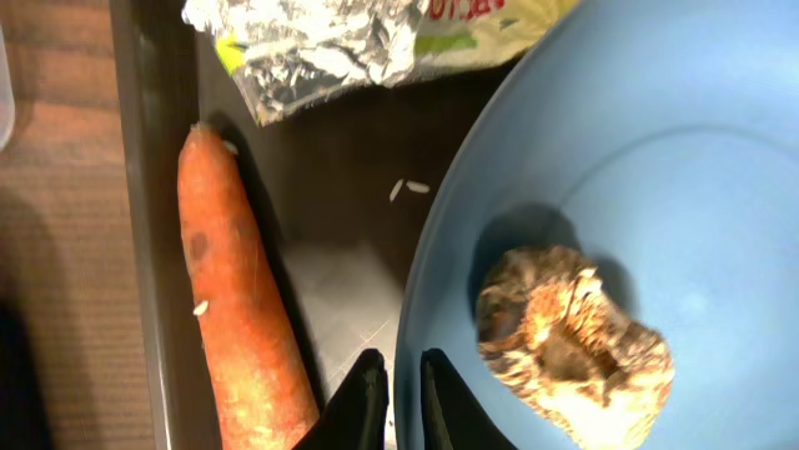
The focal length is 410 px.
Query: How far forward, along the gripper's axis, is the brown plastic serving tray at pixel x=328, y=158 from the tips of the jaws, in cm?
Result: 4.8 centimeters.
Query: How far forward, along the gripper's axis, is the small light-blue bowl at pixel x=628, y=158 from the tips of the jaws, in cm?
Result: 4.3 centimeters.
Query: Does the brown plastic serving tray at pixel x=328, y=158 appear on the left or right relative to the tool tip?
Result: It's left for the brown plastic serving tray at pixel x=328, y=158.
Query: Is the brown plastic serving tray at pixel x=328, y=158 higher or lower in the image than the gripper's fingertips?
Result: The brown plastic serving tray at pixel x=328, y=158 is higher in the image.
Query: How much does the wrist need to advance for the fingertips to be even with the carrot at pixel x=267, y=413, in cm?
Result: Roughly 0.5 centimeters ahead of the tips.
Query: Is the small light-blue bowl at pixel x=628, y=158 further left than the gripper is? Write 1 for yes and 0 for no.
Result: 0
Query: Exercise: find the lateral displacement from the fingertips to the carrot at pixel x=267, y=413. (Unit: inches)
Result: It comes to 1.4 inches to the left.
